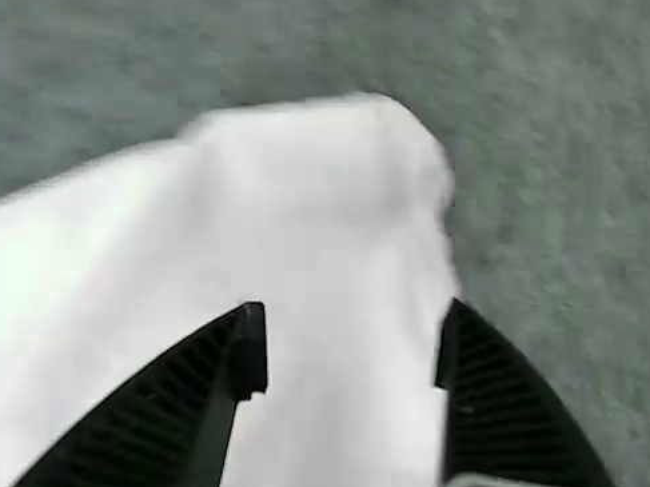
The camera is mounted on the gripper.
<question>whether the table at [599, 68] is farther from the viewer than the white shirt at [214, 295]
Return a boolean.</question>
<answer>True</answer>
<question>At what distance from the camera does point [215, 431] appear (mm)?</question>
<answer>Somewhere near 102 millimeters.</answer>
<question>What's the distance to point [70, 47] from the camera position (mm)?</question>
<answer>Its depth is about 196 millimeters.</answer>
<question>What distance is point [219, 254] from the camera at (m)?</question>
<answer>It's 0.20 meters away.</answer>
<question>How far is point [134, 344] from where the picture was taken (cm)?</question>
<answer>Its depth is about 19 centimeters.</answer>
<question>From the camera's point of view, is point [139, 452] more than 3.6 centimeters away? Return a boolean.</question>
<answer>True</answer>
